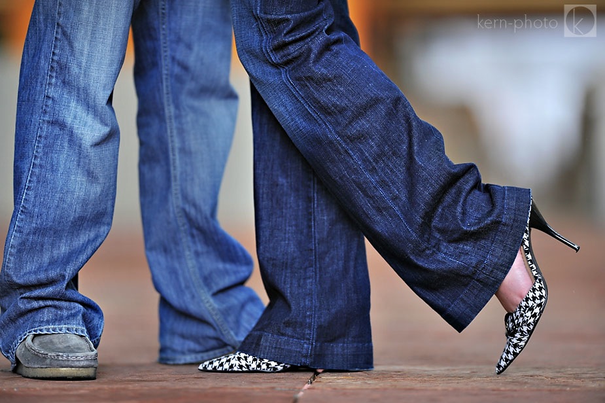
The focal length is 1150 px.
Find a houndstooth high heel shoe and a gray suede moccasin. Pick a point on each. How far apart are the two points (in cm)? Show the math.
Houndstooth high heel shoe: pixel (532, 299), depth ≈ 159.5 cm
Gray suede moccasin: pixel (56, 357), depth ≈ 160.2 cm
Difference in the image plane ≈ 66.9 cm
Depth difference = 160.2 - 159.5 = 0.7 cm
Distance = √(difference in the image plane² + depth difference²) = √(66.9² + 0.7²) = 66.9 cm
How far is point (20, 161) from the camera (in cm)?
167.3
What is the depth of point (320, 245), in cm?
169.5
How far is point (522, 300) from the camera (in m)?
1.597
